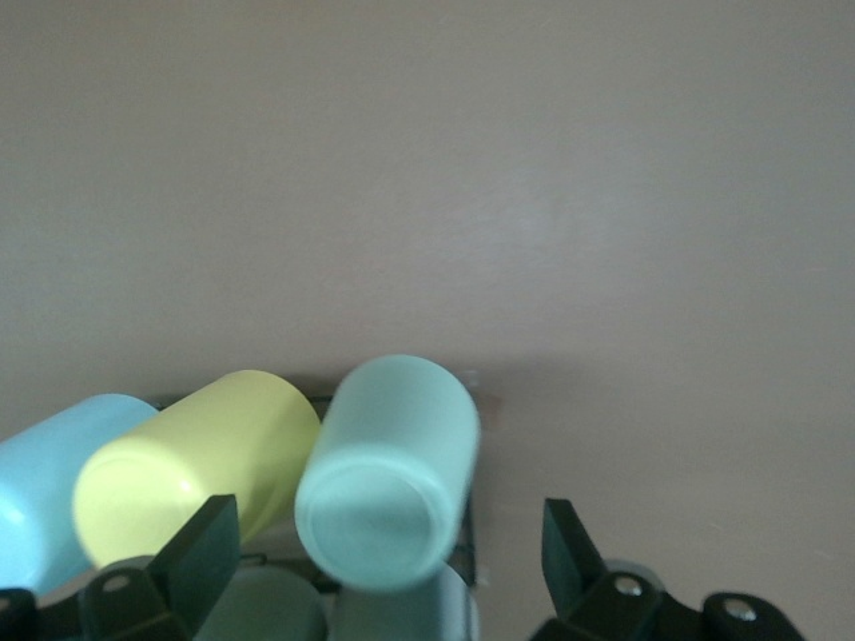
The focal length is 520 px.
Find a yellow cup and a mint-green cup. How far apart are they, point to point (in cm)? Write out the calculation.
Yellow cup: pixel (194, 468), depth ≈ 18.4 cm
Mint-green cup: pixel (389, 473), depth ≈ 17.6 cm
Gap in the image plane ≈ 7.0 cm
Depth gap = 18.4 − 17.6 = 0.8 cm
Total distance = √(gap in the image plane² + depth gap²) = √(7.0² + 0.8²) = 7.0 cm
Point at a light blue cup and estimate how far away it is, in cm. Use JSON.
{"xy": [54, 468], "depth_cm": 20.1}
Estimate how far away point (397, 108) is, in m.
0.331
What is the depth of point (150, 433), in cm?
19.1
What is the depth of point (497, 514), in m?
0.341
